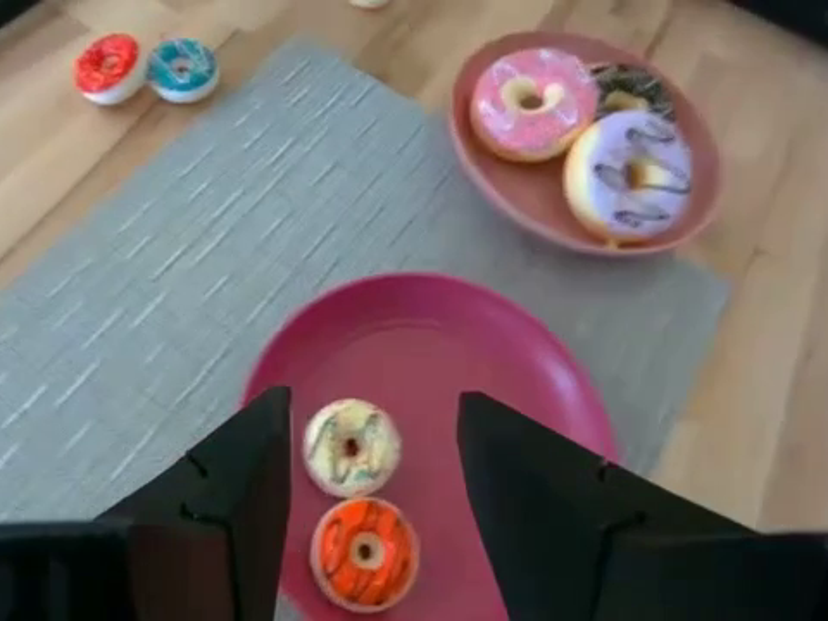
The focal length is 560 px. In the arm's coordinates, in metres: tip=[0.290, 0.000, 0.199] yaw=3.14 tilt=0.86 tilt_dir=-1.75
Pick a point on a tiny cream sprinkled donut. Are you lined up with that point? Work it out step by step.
Tiny cream sprinkled donut: at (352, 439)
Going straight down, the gripper lands at: (280, 536)
Gap right in the picture ≈ 0.032 m
Gap up in the picture ≈ 0.045 m
Picture right, in the arm's axes = (cos(yaw), sin(yaw)) = (cos(3.14), sin(3.14)) = (-1.000, 0.002)
Picture up, in the arm's axes = (-sin(yaw), cos(yaw)) = (-0.002, -1.000)
Move = gap right × picture right + gap up × picture up = 0.032 × (-1.000, 0.002) + 0.045 × (-0.002, -1.000) = (-0.032, -0.045) m
Goal = tip + move = (0.290, 0.000) + (-0.032, -0.045) = (0.258, -0.045) m
Length of the move = √((-0.032)² + (-0.045)²) = 0.055 m
Lined up (within 0.02 m)? 0.055 ≥ 0.02, so no
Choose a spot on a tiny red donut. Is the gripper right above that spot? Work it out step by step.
Tiny red donut: at (107, 61)
Going straight down, the gripper lands at: (280, 536)
Gap right in the picture ≈ -0.129 m
Gap up in the picture ≈ 0.288 m
Picture right, in the arm's axes = (cos(yaw), sin(yaw)) = (cos(3.14), sin(3.14)) = (-1.000, 0.002)
Picture up, in the arm's axes = (-sin(yaw), cos(yaw)) = (-0.002, -1.000)
Move = gap right × picture right + gap up × picture up = -0.129 × (-1.000, 0.002) + 0.288 × (-0.002, -1.000) = (0.128, -0.288) m
Goal = tip + move = (0.290, 0.000) + (0.128, -0.288) = (0.418, -0.288) m
Length of the move = √(0.128² + (-0.288)²) = 0.315 m
Lined up (within 0.02 m)? 0.315 ≥ 0.02, so no
